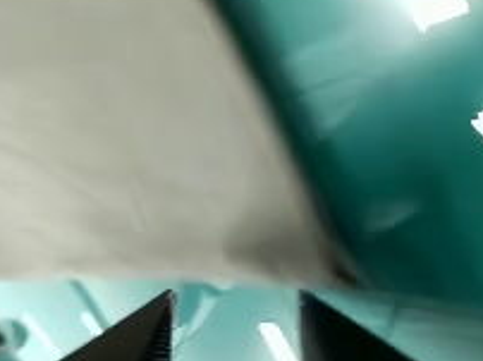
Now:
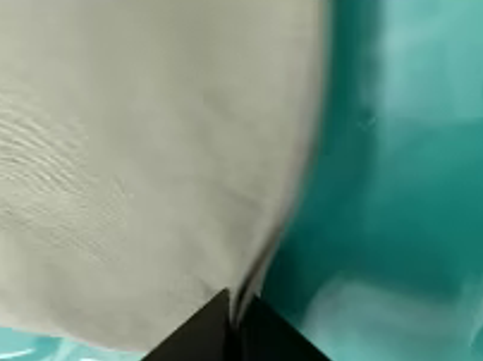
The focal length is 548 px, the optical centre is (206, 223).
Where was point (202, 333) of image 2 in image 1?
on the gripper
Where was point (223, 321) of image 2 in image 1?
on the gripper
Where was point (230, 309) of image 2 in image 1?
on the gripper
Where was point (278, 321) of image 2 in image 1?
on the gripper
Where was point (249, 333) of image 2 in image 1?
on the gripper
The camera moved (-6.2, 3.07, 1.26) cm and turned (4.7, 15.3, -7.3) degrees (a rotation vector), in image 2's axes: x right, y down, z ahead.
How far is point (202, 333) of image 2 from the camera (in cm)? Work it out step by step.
In image 1: it moves with the camera, so can't triangulate
Depth by eye ≈ 13.3 cm
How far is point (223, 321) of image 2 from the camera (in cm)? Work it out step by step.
In image 1: it moves with the camera, so can't triangulate
Depth by eye ≈ 14.1 cm
